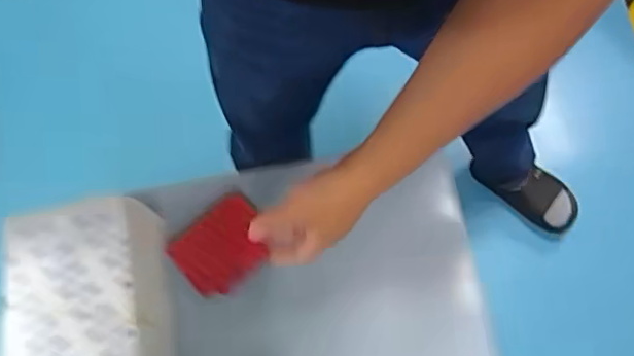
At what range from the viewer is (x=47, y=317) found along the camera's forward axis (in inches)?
24.11

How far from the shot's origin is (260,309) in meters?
0.684

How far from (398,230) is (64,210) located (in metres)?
0.360

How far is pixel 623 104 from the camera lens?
1.710m

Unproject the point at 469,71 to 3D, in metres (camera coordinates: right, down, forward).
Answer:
(0.100, -0.070, 0.378)

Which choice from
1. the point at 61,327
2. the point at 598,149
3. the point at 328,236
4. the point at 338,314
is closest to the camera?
the point at 328,236

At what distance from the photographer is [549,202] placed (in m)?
1.195

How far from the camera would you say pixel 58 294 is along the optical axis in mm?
609

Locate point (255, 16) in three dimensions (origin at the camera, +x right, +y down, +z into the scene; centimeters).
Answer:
(-6.6, -17.6, 65.4)

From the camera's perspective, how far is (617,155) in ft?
5.568

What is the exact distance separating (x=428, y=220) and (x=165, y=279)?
12.43 inches

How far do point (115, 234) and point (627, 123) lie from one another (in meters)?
1.588

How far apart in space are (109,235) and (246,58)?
0.242 metres

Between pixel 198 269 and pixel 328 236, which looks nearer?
pixel 328 236

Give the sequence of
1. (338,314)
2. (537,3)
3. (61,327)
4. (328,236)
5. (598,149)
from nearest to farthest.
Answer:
(537,3)
(328,236)
(61,327)
(338,314)
(598,149)

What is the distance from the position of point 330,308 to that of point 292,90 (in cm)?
29.3

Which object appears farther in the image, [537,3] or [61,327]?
[61,327]

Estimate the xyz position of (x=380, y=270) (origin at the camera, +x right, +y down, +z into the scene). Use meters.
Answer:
(0.073, 0.106, 0.671)

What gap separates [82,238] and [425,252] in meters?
0.367

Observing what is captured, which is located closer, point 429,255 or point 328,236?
point 328,236

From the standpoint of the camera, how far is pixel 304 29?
25.80 inches

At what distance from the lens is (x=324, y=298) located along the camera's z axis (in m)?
0.675

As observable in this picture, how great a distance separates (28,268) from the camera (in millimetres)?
620
